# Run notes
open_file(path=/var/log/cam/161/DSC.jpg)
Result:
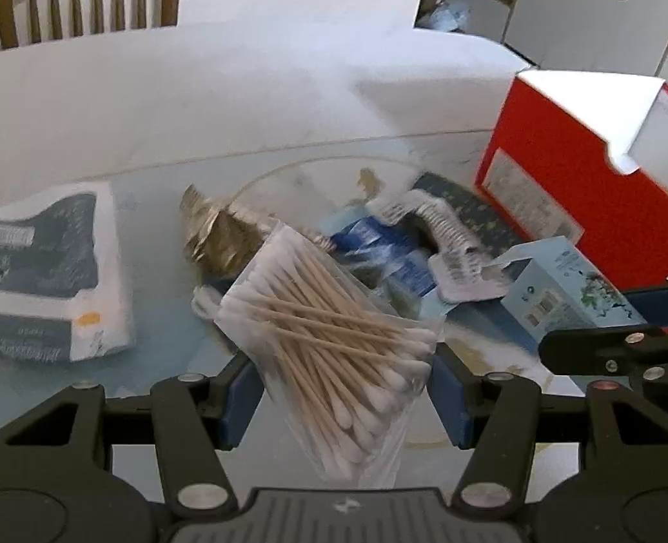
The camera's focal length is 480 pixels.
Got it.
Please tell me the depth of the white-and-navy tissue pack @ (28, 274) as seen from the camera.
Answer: 22.9 cm
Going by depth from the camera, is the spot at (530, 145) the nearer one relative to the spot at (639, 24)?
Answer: yes
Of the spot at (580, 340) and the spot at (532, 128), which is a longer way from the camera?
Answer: the spot at (532, 128)
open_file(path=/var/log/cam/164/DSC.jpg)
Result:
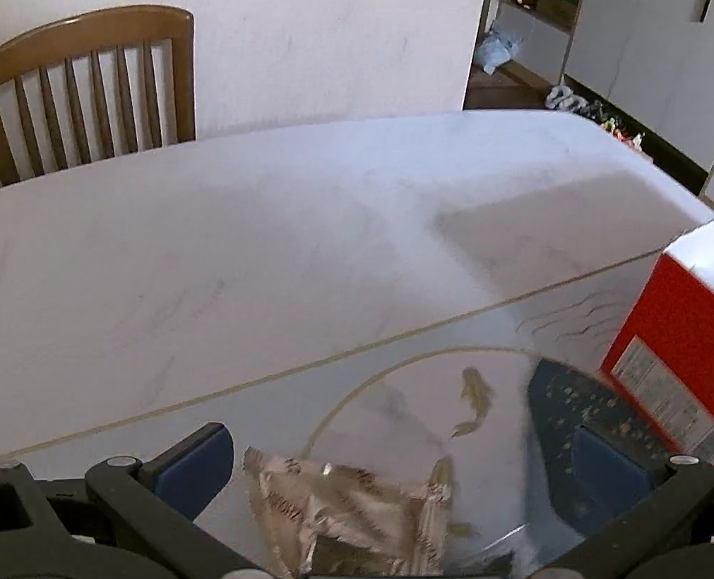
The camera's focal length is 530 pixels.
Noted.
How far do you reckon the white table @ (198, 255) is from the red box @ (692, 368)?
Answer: 34.3 cm
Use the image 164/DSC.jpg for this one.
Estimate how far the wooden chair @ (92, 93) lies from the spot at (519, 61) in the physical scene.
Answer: 244.0 cm
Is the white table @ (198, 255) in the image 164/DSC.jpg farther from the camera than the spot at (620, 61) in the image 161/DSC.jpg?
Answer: no
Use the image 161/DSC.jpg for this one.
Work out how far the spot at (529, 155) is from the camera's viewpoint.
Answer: 32.9 cm
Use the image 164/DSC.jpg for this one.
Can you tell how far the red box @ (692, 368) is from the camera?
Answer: 26.0 cm
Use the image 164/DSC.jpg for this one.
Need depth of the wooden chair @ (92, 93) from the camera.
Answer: 92.6 cm
